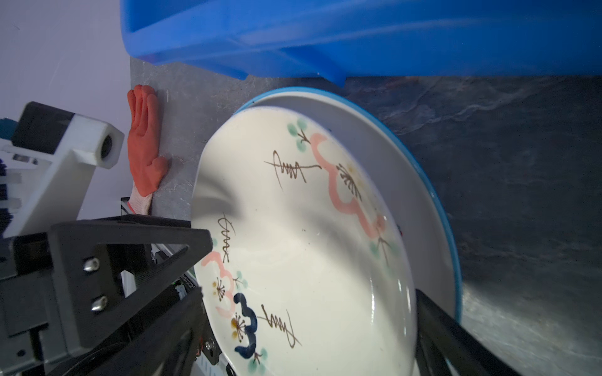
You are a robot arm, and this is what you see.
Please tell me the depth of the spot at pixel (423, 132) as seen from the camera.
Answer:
It's 123 mm away.
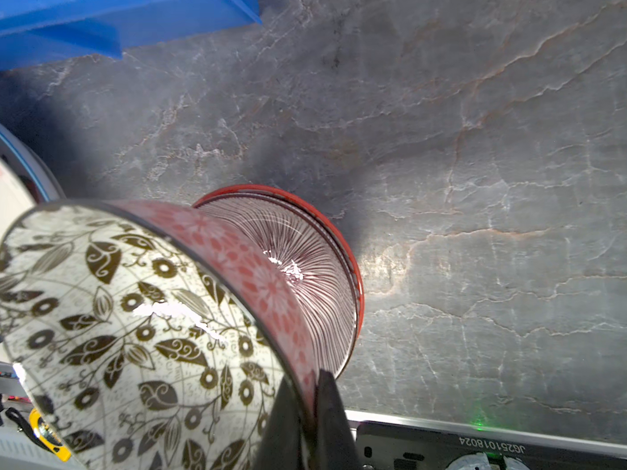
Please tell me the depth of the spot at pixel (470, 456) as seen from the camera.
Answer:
It's 236 mm away.
